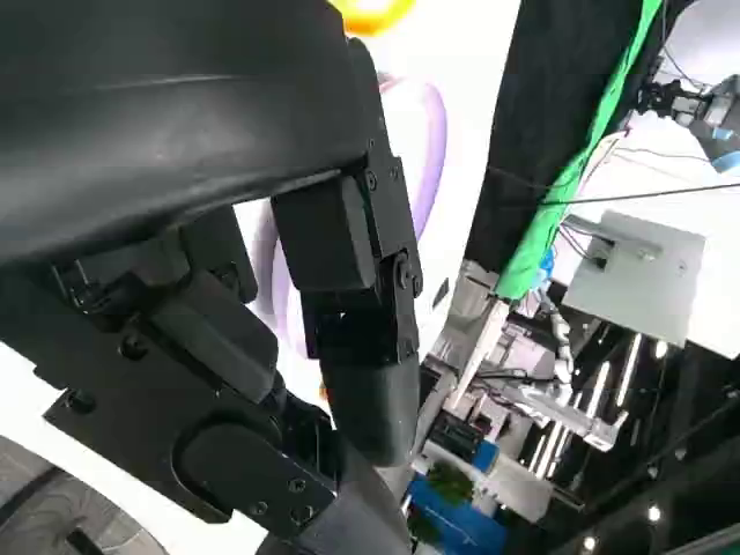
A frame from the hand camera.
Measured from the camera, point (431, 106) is 33.0 cm away.
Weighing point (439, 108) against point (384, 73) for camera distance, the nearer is point (384, 73).
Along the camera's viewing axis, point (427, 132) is 35.9 cm out.
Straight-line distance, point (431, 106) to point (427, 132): 3.1 cm.
